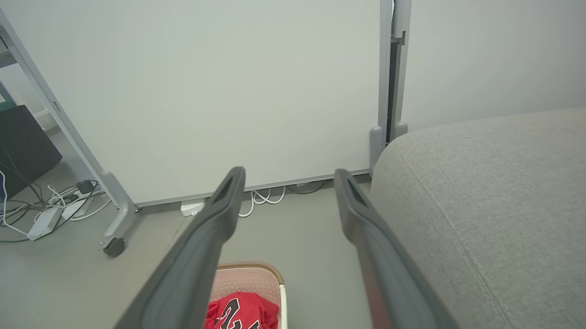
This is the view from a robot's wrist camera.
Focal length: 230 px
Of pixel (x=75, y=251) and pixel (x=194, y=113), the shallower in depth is pixel (x=194, y=113).
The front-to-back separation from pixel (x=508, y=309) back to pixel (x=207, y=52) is 15.8 inches.
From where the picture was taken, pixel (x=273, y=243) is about 27.0 inches away.
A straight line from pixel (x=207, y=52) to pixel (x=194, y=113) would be 7.0 inches long.
